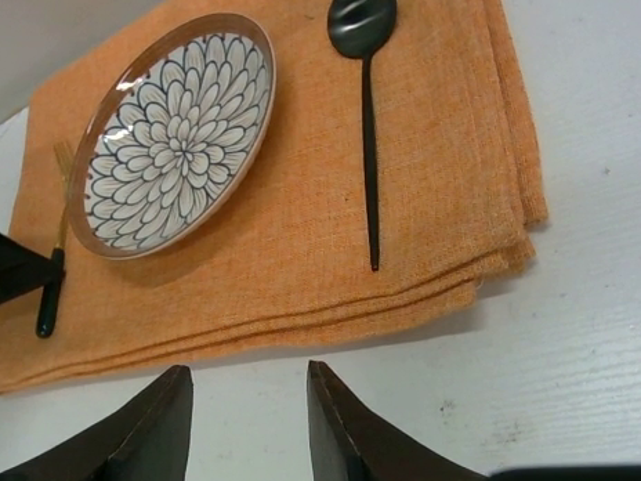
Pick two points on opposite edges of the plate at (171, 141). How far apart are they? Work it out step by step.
Actual size ≈ 19.9 cm
Opposite edges: (93, 250), (255, 23)
Size in the image = √((255 − 93)² + (250 − 23)²) = 279 px
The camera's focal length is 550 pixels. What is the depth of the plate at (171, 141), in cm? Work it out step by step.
Distance = focal length × actual size ÷ size in the image = 550 × 19.9 ÷ 279 = 39.2 cm
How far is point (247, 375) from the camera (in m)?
0.33
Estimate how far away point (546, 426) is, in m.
0.23
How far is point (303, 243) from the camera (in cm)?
32.8
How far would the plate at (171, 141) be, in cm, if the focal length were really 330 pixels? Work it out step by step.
Distance = focal length × actual size ÷ size in the image = 330 × 19.9 ÷ 279 = 23.5 cm
